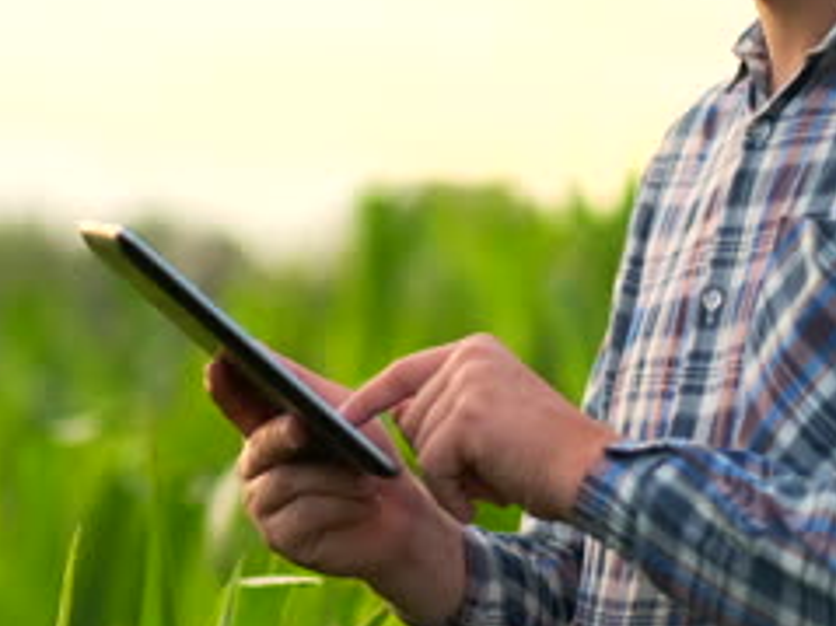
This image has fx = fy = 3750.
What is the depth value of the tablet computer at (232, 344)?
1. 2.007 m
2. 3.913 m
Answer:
1.
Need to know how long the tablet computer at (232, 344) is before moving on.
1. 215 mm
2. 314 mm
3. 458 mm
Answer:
1.
